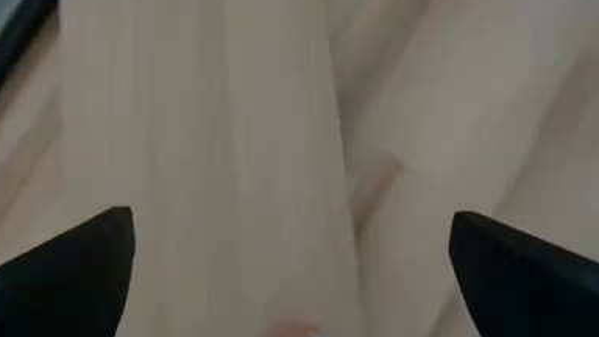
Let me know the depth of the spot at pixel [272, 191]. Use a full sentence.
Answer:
From the viewpoint of this photo, the spot at pixel [272, 191] is 334 millimeters away.
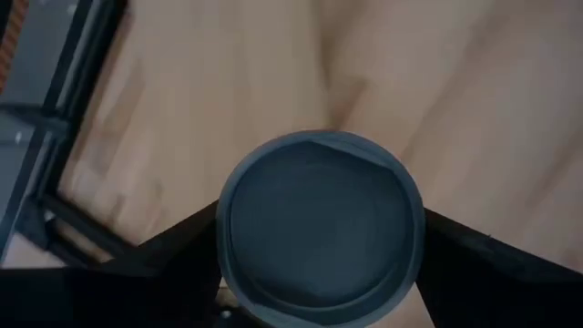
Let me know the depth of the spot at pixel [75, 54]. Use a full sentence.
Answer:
From the viewpoint of this photo, the spot at pixel [75, 54] is 378 millimeters away.
